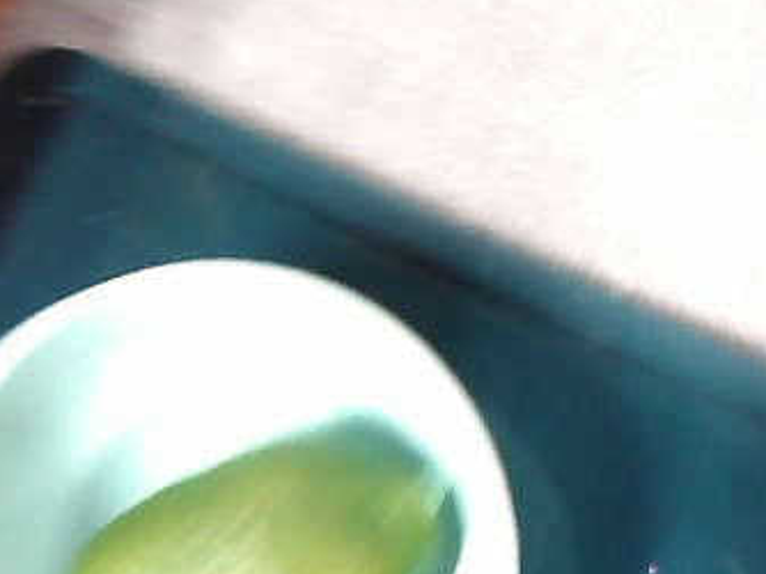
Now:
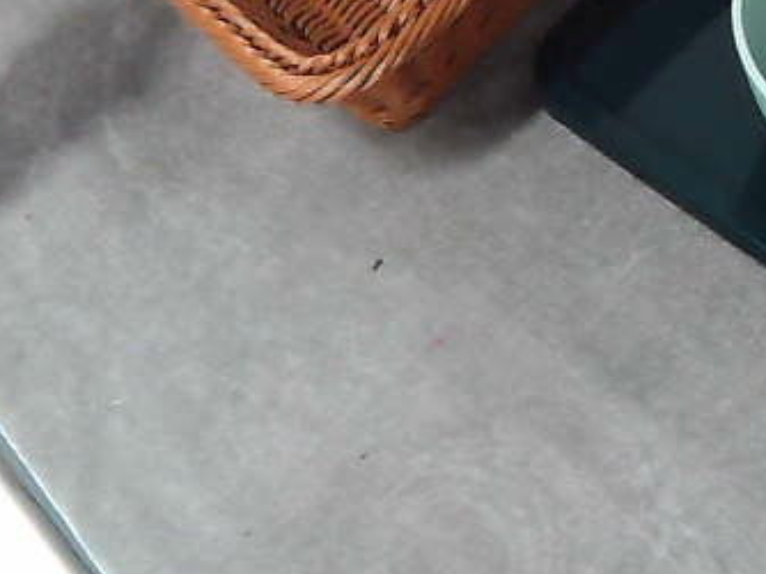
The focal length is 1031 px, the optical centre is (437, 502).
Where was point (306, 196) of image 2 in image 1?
out of view
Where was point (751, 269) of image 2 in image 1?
out of view
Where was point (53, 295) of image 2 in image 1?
out of view
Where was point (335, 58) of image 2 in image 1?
out of view
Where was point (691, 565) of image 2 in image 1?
out of view
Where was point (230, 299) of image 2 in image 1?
out of view
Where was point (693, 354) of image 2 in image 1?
out of view
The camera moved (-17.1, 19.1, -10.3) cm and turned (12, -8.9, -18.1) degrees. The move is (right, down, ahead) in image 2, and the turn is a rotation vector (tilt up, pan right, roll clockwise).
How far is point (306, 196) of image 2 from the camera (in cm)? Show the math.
Same point in image 1: out of view, so can't triangulate
Depth by eye ~ 40.9 cm
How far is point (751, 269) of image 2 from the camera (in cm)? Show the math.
Same point in image 1: out of view, so can't triangulate
Depth by eye ~ 34.3 cm
